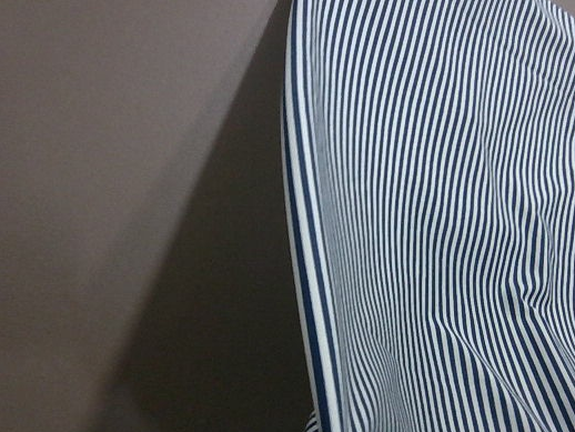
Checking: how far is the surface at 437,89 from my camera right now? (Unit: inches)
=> Its depth is about 14.2 inches.
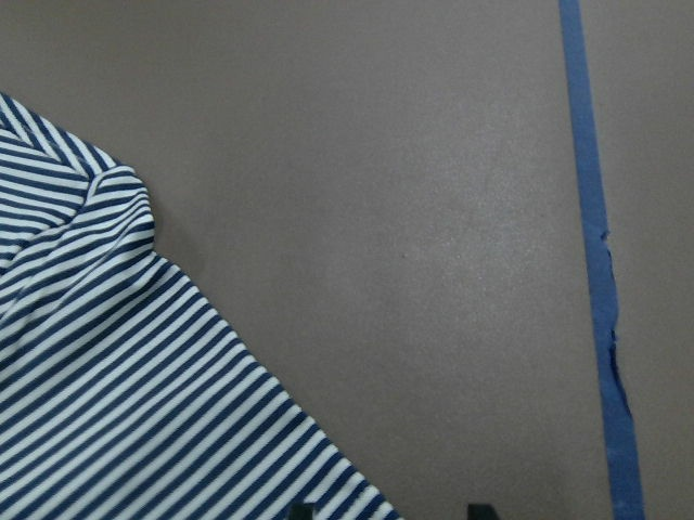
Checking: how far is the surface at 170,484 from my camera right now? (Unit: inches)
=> Its depth is about 6.5 inches.
